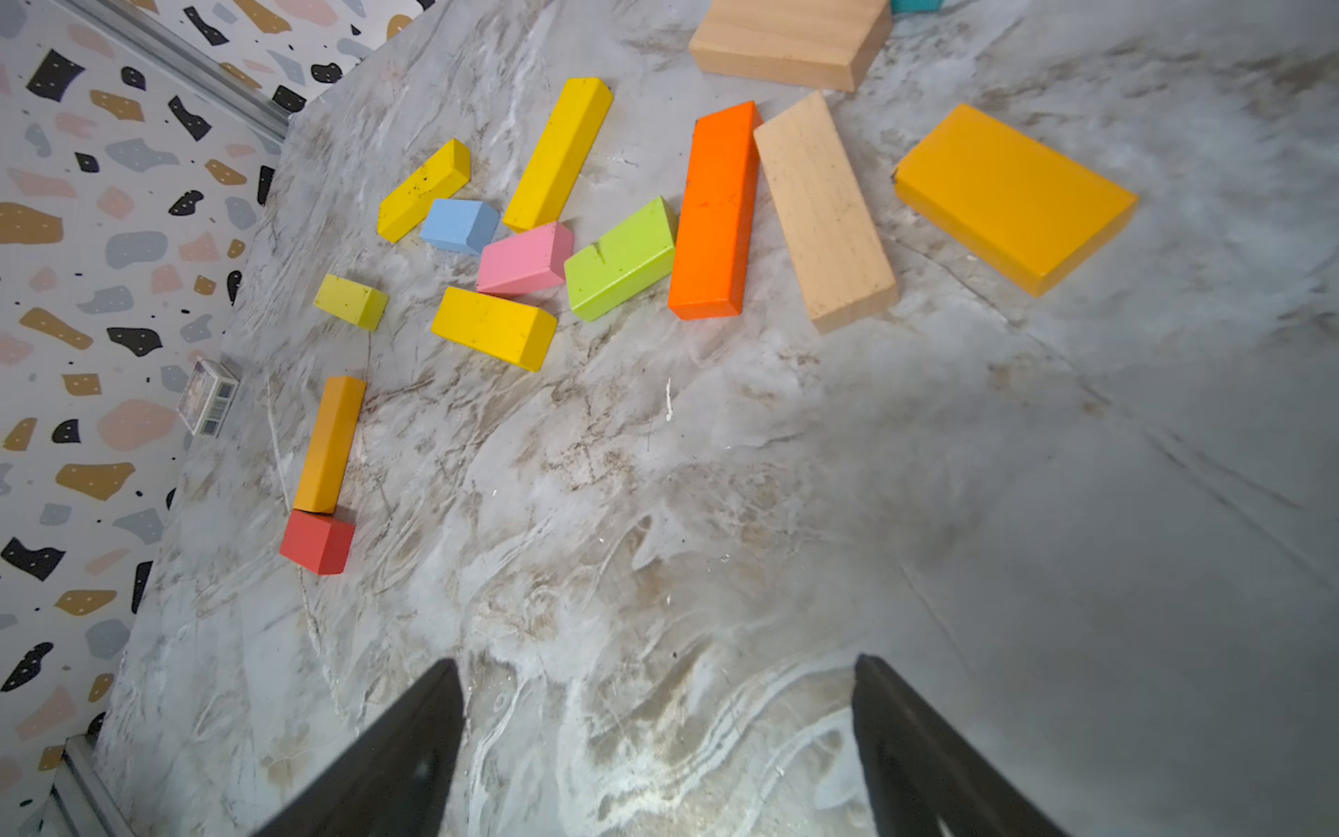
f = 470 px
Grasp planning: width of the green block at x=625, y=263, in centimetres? 3.3 centimetres
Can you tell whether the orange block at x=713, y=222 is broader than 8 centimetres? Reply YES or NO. NO
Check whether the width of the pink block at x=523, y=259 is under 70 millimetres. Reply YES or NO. YES
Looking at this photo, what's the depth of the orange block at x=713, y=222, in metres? 0.198 metres
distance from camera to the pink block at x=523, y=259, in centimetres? 25.9 centimetres
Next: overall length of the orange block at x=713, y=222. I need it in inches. 3.6 inches
